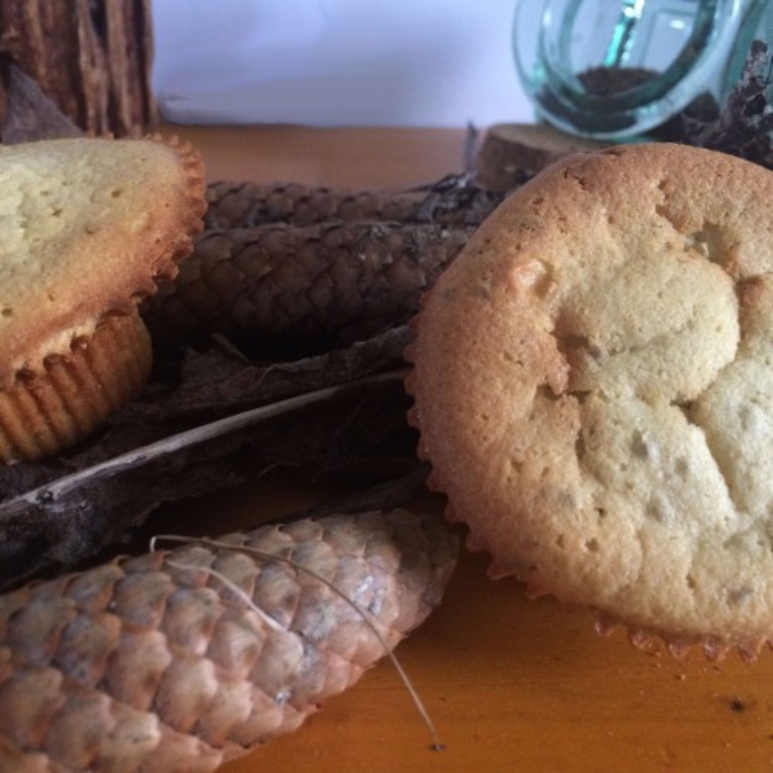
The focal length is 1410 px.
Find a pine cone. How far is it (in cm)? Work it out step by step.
Location: (302, 285)
Opposite edges: (144, 313), (463, 245)
Span in pixels = √((463 − 144)² + (313 − 245)²) = 326 px
Real span ≈ 7.5 cm
Distance = focal length × real span / span in pixels = 1410 × 7.5 / 326 = 32.4 cm
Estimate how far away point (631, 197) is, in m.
0.293
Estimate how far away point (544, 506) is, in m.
0.271
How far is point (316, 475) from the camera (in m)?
0.310
